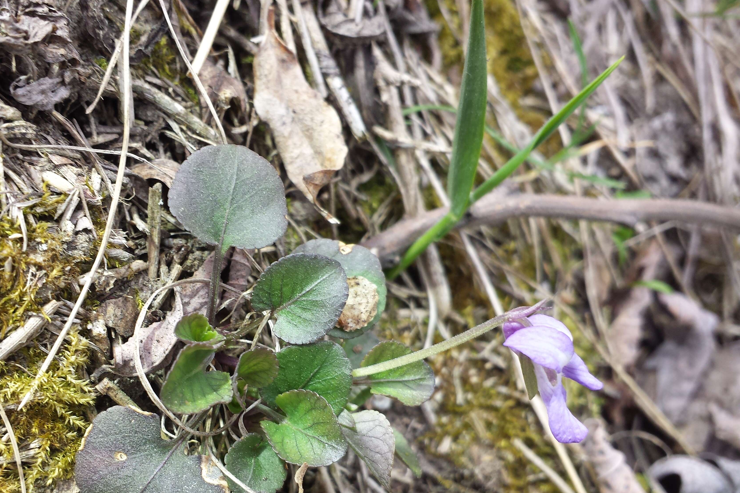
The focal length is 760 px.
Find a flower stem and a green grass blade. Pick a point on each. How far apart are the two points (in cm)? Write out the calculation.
Flower stem: at (447, 341), depth ≈ 10.6 cm
Green grass blade: at (543, 134), depth ≈ 12.9 cm
Gap across the image ≈ 4.0 cm
Depth gap = 12.9 - 10.6 = 2.3 cm
Straight-line distance = sqrt(gap across the image^2 + depth gap^2) = sqrt(4.0^2 + 2.3^2) = 4.6 cm
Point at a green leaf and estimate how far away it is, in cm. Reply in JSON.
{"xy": [149, 484], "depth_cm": 10.5}
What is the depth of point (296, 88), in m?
0.14
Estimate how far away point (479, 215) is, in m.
0.15
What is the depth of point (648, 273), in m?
0.18
